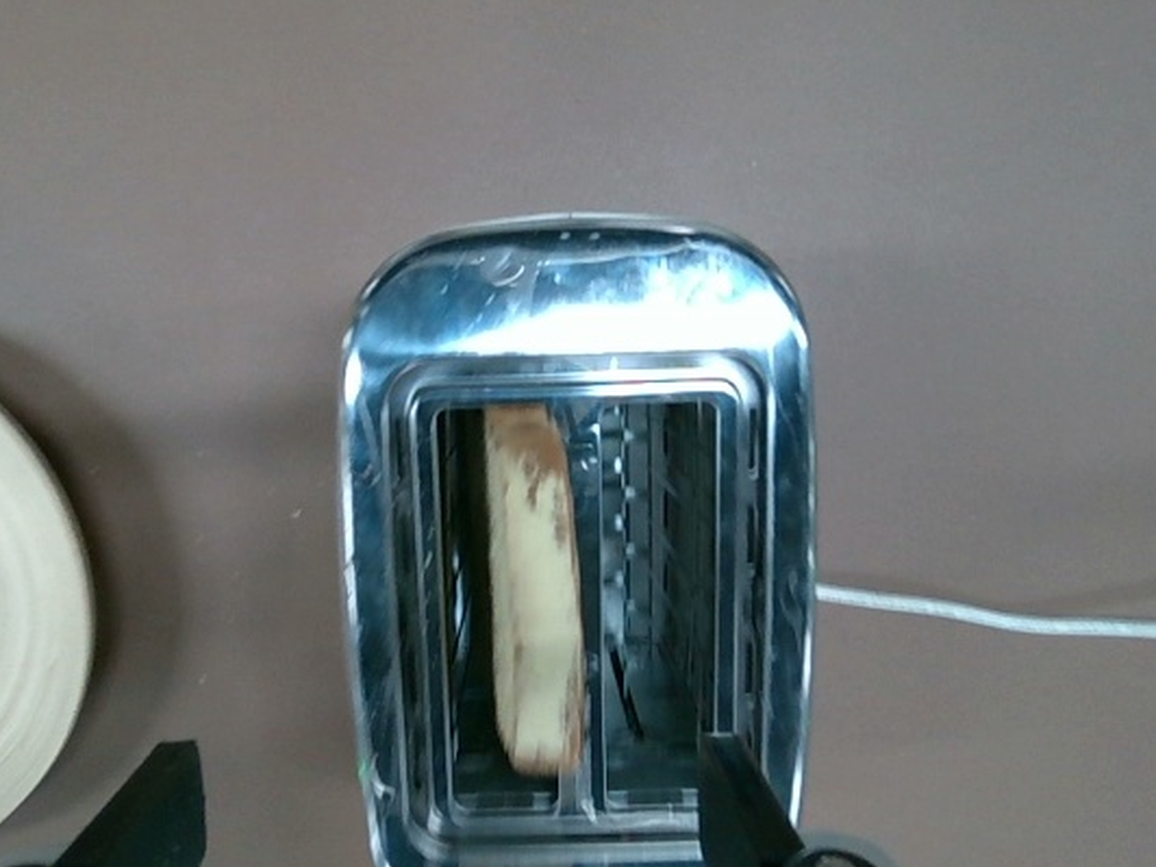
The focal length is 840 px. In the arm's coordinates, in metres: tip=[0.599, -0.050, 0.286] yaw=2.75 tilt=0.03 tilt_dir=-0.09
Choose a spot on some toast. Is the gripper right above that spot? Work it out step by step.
Toast: pixel (535, 596)
Where the gripper would land: (477, 608)
Gap right in the image ≈ 0.017 m
Gap up in the image ≈ 0.009 m
Image right, in the arm's axes = (cos(yaw), sin(yaw)) = (cos(2.75), sin(2.75)) = (-0.924, 0.382)
Image up, in the arm's axes = (-sin(yaw), cos(yaw)) = (-0.382, -0.924)
Move = gap right · image right + gap up · image up = 0.017 · (-0.924, 0.382) + 0.009 · (-0.382, -0.924) = (-0.019, -0.002) m
Goal = tip + move = (0.599, -0.050) + (-0.019, -0.002) = (0.580, -0.052) m
Distance to move = √((-0.019)² + (-0.002)²) = 0.019 m
Lined up (within 0.02 m)? 0.019 < 0.02, so yes
